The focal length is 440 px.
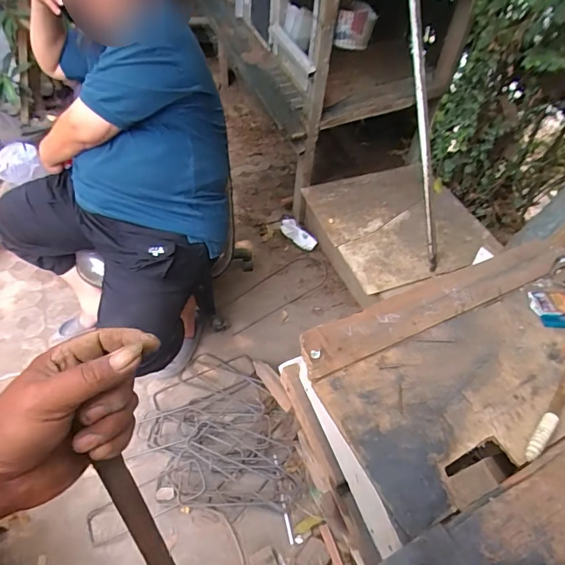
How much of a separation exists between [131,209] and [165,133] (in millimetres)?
212

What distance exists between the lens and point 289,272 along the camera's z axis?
1.810m

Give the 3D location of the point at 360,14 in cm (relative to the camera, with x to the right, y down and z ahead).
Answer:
(23.1, -79.8, 131.0)

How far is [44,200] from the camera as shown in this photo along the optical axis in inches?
49.82

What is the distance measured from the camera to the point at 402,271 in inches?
61.46

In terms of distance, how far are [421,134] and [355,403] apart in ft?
3.495

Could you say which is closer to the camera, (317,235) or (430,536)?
(430,536)

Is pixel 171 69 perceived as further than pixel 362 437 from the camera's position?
Yes

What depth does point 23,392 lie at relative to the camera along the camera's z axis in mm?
281

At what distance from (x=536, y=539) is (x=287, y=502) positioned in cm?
84.8

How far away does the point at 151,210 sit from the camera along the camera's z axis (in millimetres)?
1149

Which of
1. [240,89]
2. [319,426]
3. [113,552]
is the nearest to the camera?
[319,426]

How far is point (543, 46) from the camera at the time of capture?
1229mm

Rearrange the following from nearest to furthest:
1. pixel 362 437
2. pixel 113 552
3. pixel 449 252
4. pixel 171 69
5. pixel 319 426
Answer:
pixel 362 437
pixel 319 426
pixel 171 69
pixel 113 552
pixel 449 252

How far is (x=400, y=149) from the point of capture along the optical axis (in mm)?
2185

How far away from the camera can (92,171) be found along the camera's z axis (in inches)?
44.23

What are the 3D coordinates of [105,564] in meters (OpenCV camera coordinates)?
(-0.472, 0.752, 1.173)

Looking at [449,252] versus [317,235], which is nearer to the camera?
[449,252]

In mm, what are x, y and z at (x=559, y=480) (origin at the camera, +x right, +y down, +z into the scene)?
(346, 248, 551)

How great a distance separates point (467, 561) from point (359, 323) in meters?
0.356

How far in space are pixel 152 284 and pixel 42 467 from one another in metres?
0.848

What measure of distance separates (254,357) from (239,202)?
32.96 inches

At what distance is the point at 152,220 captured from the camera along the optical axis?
1.150 m
